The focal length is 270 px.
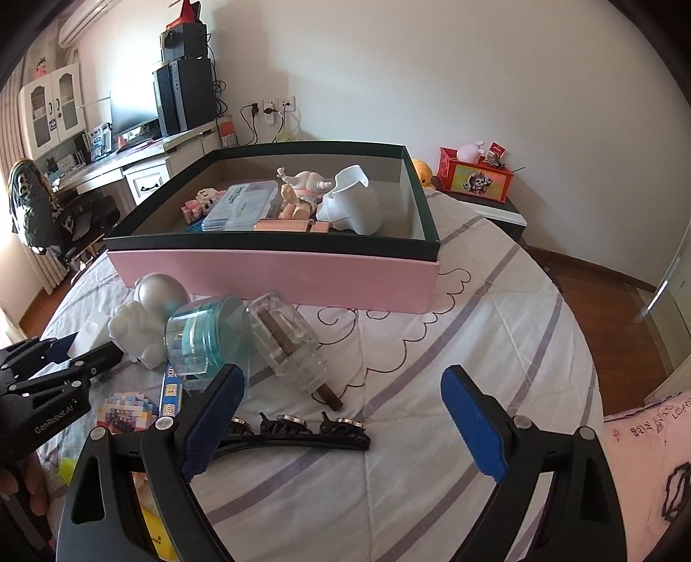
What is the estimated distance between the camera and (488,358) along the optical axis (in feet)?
0.495

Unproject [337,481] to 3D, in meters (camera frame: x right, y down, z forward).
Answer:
(-0.002, 0.089, 0.106)

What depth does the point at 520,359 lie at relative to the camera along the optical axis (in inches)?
5.80

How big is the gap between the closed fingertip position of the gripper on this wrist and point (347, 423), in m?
0.028

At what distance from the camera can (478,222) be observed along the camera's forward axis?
0.269 m

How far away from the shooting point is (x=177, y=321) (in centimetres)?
12.3

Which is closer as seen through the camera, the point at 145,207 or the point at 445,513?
the point at 445,513

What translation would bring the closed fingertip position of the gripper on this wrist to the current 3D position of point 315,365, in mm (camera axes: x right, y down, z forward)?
(-15, 1, 11)

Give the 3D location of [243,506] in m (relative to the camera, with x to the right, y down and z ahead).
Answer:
(-0.048, 0.103, 0.094)

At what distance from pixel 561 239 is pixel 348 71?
5.255 ft

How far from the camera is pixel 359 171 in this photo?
0.225 m

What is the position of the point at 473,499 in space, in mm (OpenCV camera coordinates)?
(66, 101, 92)

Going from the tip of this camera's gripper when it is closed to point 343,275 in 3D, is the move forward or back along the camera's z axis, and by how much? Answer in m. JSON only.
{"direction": "forward", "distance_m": 0.035}

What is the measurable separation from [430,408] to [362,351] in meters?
0.054

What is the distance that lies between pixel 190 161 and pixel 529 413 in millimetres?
1284

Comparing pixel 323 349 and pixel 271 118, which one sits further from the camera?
pixel 271 118

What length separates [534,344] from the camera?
154 millimetres

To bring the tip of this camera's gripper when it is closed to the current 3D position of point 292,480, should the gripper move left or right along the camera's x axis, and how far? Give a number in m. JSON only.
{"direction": "left", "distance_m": 0.025}

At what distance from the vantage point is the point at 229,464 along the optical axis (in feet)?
0.358

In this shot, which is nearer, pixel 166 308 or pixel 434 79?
pixel 166 308

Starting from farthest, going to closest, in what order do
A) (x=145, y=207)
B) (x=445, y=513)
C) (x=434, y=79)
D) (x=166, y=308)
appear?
(x=434, y=79) > (x=145, y=207) > (x=166, y=308) > (x=445, y=513)

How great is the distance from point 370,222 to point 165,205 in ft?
0.764

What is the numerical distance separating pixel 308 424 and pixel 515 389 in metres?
0.127

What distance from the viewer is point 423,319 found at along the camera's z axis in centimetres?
17.6

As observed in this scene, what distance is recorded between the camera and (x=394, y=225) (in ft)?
0.847

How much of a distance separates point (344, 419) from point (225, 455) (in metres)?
0.067

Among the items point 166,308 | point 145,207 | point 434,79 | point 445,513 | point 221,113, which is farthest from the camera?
point 221,113
